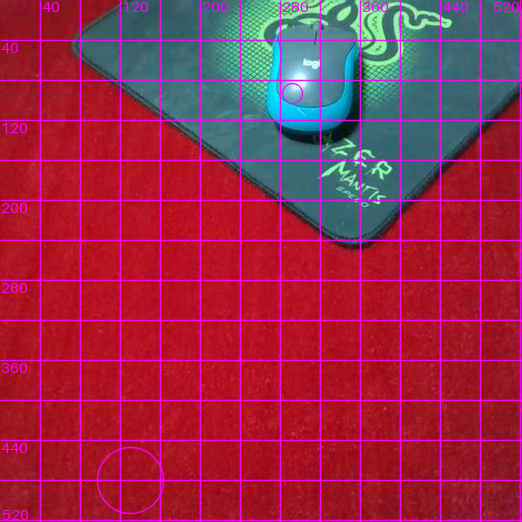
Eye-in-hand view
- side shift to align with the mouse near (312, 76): Right 51mm
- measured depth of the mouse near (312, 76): 417mm
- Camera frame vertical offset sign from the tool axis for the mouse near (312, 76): Up
